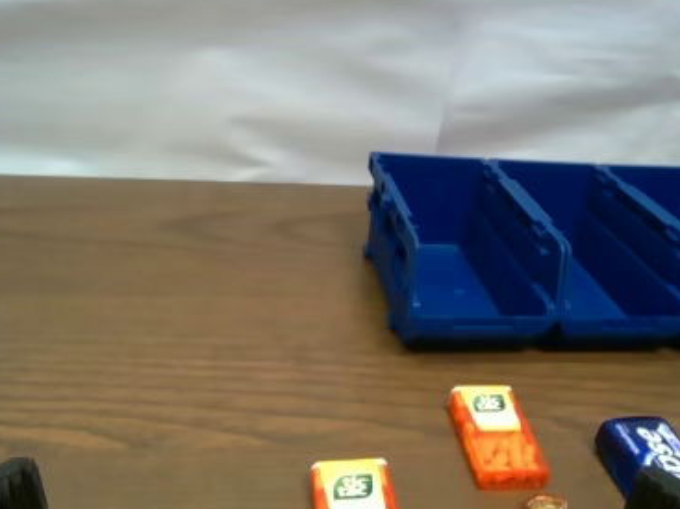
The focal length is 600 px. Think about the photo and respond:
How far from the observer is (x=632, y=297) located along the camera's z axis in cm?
44.7

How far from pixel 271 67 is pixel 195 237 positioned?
0.584 feet

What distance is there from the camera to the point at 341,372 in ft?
1.23

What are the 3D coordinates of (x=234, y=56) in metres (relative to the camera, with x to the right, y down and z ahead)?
(-0.097, -0.181, 0.553)

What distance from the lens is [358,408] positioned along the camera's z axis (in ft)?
1.14

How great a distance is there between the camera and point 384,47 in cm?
56.4

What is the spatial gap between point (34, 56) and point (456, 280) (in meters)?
0.42

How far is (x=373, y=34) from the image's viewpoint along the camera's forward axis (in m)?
0.56

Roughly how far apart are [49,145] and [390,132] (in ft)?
1.09

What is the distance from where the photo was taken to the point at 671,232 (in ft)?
1.36

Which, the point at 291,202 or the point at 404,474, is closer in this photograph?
the point at 404,474

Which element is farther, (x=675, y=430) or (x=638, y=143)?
(x=638, y=143)

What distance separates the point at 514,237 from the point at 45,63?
1.424 ft

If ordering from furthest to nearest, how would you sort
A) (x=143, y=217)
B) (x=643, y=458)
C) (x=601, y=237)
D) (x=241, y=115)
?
(x=241, y=115) > (x=143, y=217) > (x=601, y=237) > (x=643, y=458)

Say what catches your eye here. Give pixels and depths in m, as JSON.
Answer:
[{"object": "tray", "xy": [595, 252], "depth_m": 0.498}]

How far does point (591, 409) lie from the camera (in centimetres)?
36.5

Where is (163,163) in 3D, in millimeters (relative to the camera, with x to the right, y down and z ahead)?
(-175, -90, 594)

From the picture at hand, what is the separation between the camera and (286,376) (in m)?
0.36
